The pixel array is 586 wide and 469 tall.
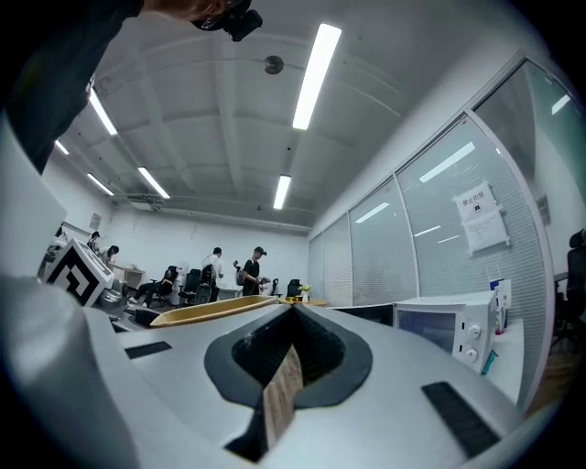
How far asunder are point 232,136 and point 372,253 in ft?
10.132

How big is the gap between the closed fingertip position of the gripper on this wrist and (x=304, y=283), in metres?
3.919

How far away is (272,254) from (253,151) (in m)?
2.627

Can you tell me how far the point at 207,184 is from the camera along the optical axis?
11.798 ft

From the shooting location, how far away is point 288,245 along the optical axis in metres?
4.032

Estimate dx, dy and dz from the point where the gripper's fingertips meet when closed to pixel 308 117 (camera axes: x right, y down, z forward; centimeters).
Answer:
(17.1, -137.5, 116.9)

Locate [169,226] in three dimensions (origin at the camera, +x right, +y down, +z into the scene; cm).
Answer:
(-369.1, -27.1, 334.3)

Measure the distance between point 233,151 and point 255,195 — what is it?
1.647 metres

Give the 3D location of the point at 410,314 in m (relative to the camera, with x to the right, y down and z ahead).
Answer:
(0.599, 0.404, 0.527)

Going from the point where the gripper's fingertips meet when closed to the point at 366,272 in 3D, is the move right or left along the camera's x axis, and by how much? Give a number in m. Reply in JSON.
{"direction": "right", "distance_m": 0.978}

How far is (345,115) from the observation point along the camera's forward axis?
1760 mm

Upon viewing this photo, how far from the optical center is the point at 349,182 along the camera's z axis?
92.22 inches

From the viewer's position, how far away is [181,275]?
3.002 meters

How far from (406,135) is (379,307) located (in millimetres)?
1897

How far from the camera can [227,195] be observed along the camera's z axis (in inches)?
156.10

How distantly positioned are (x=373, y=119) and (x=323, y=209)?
2.140 m

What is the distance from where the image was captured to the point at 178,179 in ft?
10.270

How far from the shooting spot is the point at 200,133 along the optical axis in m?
2.094

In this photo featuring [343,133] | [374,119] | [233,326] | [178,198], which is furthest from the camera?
[178,198]

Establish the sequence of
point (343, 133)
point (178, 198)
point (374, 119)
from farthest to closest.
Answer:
point (178, 198), point (343, 133), point (374, 119)

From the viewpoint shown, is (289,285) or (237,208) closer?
(289,285)

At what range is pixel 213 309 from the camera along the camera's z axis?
20.9 centimetres

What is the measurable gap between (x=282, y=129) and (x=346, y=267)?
105.11 inches

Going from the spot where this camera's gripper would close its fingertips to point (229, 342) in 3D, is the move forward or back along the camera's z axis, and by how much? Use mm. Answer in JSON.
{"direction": "back", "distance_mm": 53}

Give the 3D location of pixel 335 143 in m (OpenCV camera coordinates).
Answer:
(0.797, -1.749, 2.287)

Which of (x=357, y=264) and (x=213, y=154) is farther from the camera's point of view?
(x=213, y=154)

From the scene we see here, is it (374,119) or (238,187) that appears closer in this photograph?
(374,119)
